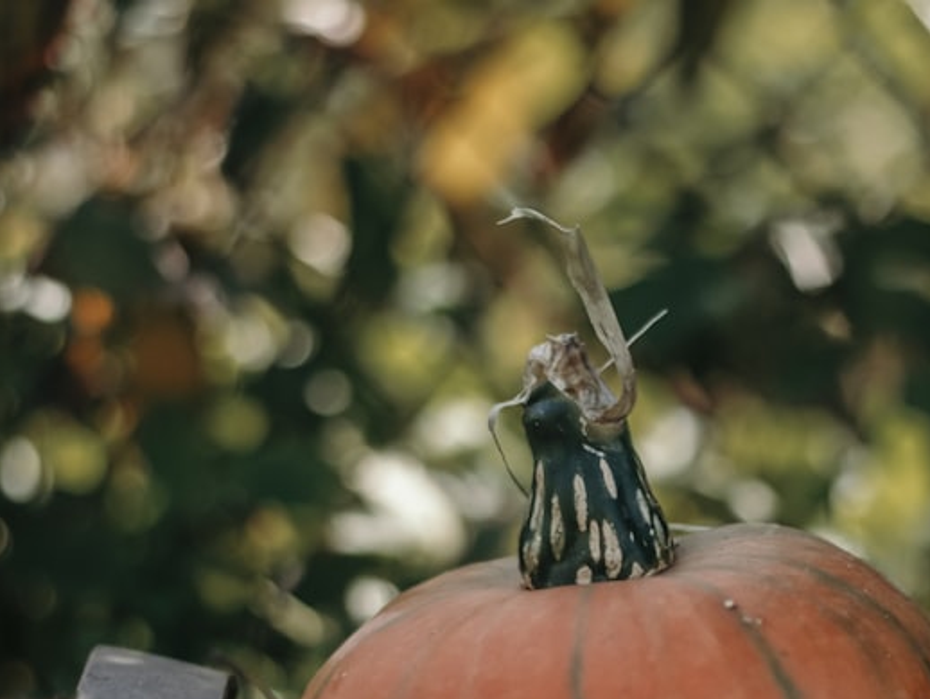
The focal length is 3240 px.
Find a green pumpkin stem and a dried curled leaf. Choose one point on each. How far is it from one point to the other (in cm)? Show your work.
Green pumpkin stem: at (586, 500), depth ≈ 96.0 cm
Dried curled leaf: at (570, 349), depth ≈ 96.9 cm
Difference in the image plane ≈ 4.6 cm
Depth difference = 96.9 − 96.0 = 0.9 cm
Straight-line distance = √(difference in the image plane² + depth difference²) = √(4.6² + 0.9²) = 4.7 cm
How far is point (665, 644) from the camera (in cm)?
91.4
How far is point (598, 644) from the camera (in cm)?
91.3
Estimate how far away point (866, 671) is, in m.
0.92
